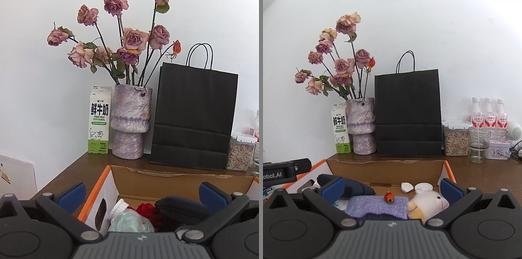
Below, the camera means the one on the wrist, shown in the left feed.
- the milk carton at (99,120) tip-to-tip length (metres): 0.235
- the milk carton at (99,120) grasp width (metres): 0.071
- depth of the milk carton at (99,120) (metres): 0.589
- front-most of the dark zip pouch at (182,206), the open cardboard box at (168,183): dark zip pouch
